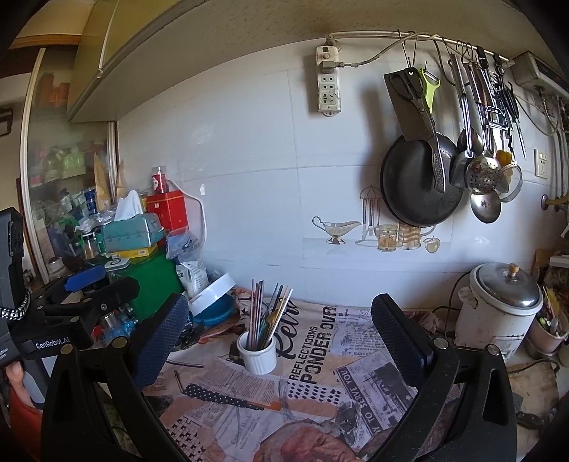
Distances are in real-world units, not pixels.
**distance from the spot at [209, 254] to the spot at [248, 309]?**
Around 0.245m

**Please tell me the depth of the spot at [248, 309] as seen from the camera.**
Around 0.736m

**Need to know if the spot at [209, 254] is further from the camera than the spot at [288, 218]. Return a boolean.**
True

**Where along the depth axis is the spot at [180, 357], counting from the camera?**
Around 0.524m

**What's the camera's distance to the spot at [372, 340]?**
Around 0.538m

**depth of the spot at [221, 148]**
Around 0.636m

